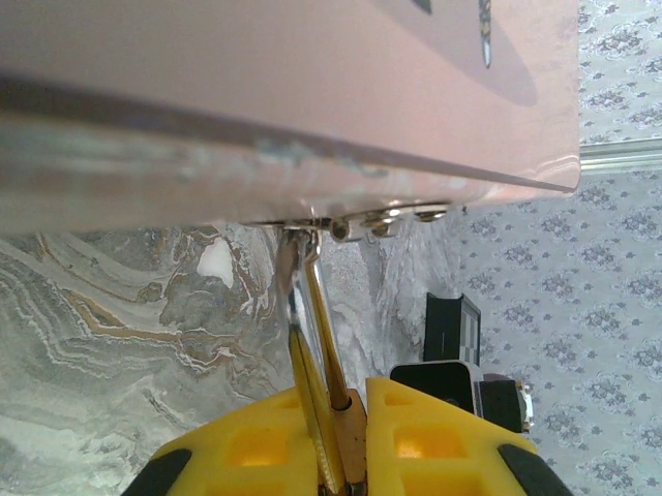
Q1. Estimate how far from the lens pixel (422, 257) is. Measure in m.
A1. about 0.47 metres

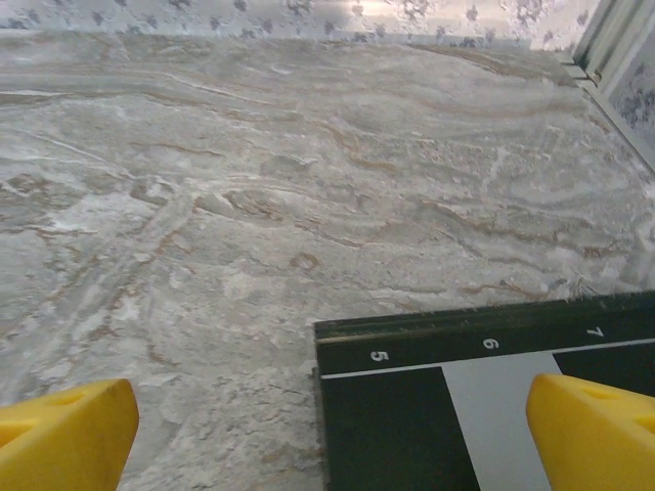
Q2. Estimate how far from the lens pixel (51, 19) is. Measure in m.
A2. about 0.39 metres

